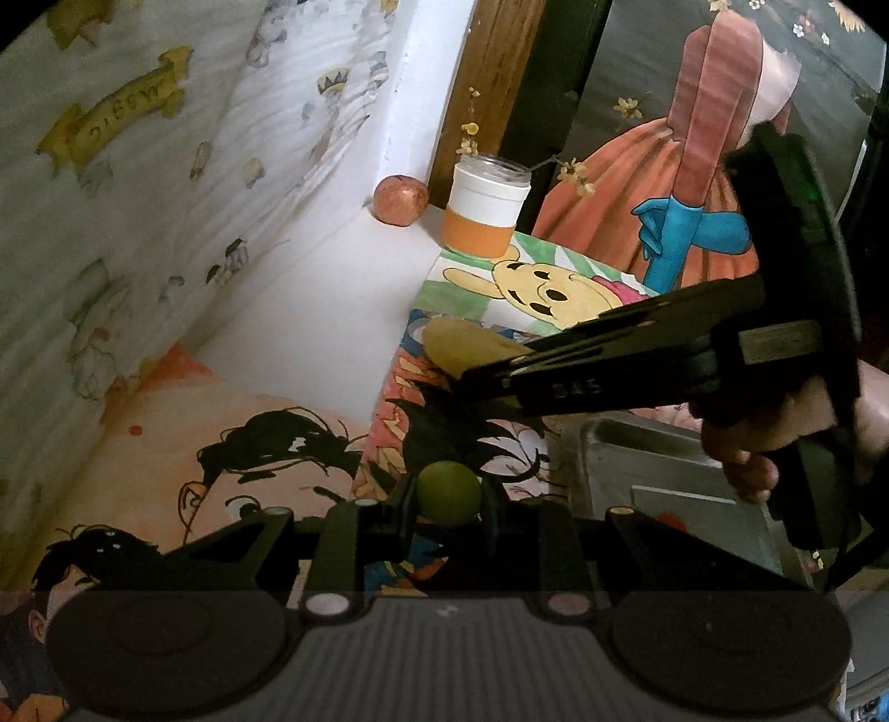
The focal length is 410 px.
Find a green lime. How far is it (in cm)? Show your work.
Location: (449, 490)
Opposite edges: (449, 461), (449, 526)
Size in the image = 526 − 461 = 65 px
Physical size ≈ 2.2 cm
Depth = focal length × physical size / size in the image = 410 × 2.2 / 65 = 13.9 cm
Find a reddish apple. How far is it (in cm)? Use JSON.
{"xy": [399, 196], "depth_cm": 43.3}
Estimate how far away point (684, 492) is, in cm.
24.6
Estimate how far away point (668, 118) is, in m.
0.53
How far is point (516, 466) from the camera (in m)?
0.23
